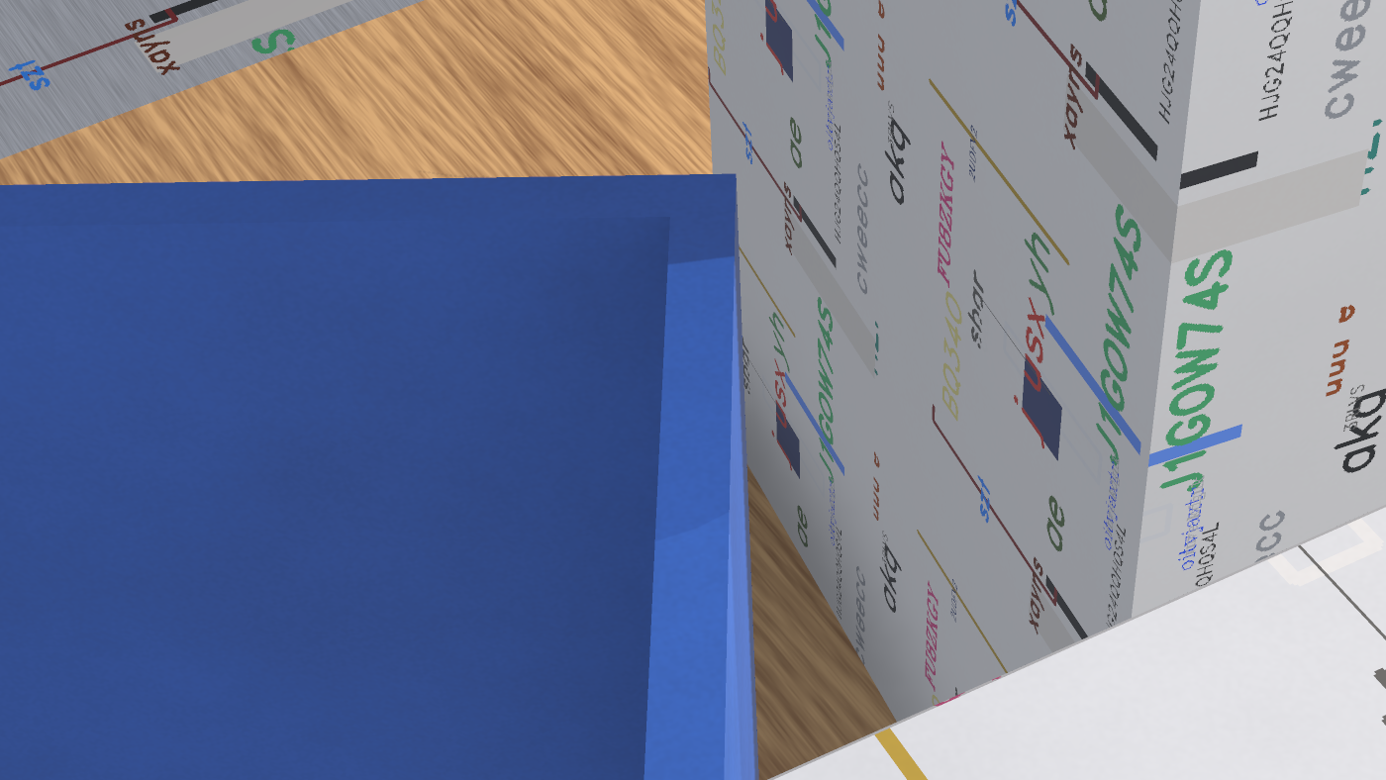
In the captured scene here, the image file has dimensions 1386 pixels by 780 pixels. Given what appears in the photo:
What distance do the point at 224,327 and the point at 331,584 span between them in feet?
0.148

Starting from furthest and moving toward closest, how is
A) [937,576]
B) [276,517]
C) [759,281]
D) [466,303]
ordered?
[759,281], [937,576], [276,517], [466,303]

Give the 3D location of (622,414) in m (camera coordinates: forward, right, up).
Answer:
(0.317, -0.008, -0.003)

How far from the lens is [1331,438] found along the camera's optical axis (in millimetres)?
333

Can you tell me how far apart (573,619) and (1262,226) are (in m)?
0.101

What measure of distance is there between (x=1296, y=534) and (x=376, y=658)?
0.392 ft

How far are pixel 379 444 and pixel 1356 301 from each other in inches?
4.60

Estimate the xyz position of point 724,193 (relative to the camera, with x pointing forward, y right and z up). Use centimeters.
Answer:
(29.7, 0.3, 2.2)

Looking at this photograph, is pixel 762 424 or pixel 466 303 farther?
pixel 762 424

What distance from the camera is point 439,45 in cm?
60.0

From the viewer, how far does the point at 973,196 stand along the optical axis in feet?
1.154

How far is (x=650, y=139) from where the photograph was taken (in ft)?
1.882

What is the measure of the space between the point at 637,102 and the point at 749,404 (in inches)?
4.59

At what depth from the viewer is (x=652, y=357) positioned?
31.0 centimetres

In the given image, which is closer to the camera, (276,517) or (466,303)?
(466,303)

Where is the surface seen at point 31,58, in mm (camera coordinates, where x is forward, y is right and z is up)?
(1608, -395, 198)

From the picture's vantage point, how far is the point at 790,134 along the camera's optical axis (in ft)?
1.373

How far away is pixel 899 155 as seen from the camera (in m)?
0.374

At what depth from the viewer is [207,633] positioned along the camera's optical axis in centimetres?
34.6

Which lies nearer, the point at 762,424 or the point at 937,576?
the point at 937,576

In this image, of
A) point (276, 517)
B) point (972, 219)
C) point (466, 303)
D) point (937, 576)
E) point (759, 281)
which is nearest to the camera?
point (466, 303)

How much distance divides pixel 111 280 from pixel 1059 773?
0.129 metres

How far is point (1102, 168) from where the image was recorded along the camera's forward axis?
0.310 meters
